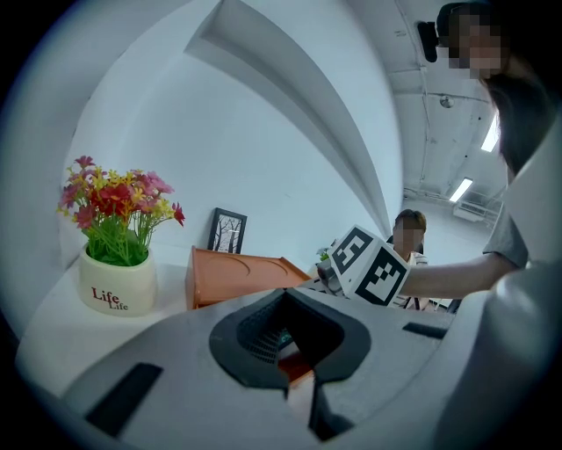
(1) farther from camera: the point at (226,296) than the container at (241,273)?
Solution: no
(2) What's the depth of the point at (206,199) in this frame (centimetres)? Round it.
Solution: 37 centimetres, roughly.
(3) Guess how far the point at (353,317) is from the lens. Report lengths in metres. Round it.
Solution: Around 0.06 metres.
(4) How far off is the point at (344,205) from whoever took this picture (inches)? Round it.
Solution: The depth is 38 inches.
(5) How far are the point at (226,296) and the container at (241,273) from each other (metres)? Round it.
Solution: roughly 0.08 metres
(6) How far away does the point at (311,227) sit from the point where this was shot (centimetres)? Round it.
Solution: About 74 centimetres from the camera.
